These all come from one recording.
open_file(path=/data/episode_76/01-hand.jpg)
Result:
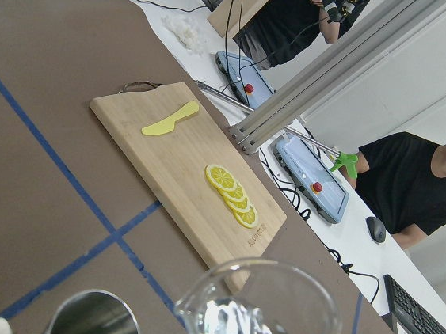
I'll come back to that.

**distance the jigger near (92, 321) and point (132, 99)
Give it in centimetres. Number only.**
42.3

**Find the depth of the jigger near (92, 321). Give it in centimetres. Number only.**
18.8

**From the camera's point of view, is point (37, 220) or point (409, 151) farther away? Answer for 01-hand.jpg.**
point (409, 151)

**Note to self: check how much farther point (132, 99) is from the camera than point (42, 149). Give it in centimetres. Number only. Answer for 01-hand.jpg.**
13.7

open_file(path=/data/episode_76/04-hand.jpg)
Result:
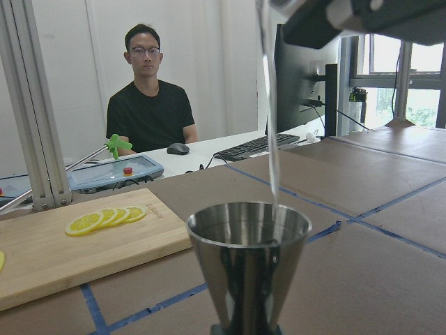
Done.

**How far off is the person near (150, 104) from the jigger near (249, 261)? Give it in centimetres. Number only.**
172.1

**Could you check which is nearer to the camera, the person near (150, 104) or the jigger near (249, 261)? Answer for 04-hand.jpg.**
jigger

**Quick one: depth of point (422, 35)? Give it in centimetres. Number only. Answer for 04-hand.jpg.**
10.0

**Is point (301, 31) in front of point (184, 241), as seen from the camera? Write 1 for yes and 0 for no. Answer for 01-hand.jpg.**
0

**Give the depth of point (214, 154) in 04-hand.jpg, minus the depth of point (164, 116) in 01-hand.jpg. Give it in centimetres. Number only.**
69.7

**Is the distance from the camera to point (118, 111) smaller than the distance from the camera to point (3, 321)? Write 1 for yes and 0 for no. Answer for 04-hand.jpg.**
0

